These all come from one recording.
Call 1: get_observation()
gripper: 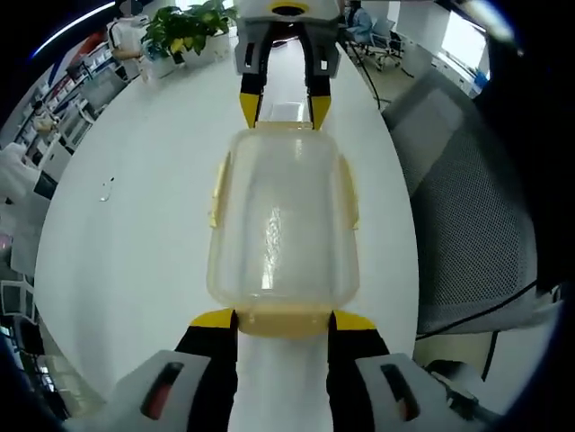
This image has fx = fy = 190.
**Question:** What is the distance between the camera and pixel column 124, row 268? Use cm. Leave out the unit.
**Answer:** 22.4

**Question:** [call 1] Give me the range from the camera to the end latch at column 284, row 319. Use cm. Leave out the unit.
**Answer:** 10.8

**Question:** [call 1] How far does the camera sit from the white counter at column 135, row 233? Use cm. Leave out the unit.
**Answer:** 24.5

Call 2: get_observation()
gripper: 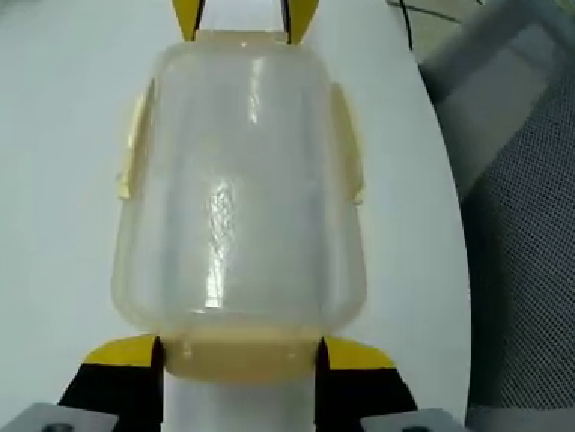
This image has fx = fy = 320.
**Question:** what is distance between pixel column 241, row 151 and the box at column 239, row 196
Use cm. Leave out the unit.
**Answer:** 2.8

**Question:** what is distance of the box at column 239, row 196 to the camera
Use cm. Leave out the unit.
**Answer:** 18.3

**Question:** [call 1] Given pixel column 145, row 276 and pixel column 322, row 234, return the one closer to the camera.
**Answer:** pixel column 322, row 234

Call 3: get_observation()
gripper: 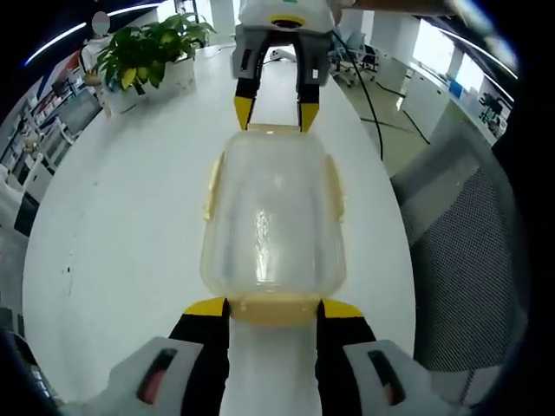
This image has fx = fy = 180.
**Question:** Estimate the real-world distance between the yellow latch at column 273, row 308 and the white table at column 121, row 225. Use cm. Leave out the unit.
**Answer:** 27.9

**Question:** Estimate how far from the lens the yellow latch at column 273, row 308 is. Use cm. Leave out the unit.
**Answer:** 10.6

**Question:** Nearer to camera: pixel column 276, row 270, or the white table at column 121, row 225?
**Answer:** pixel column 276, row 270

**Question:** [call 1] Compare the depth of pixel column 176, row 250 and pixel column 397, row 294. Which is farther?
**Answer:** pixel column 176, row 250

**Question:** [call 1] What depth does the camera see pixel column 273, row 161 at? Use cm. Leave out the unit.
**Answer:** 19.8

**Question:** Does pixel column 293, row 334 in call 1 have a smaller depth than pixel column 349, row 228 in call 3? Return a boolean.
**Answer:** true

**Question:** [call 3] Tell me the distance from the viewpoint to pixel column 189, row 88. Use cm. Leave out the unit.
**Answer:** 44.0

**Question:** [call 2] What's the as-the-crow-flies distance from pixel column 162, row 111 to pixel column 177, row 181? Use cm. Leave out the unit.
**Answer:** 4.8

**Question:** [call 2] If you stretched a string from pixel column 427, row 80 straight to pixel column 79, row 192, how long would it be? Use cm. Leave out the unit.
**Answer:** 37.3

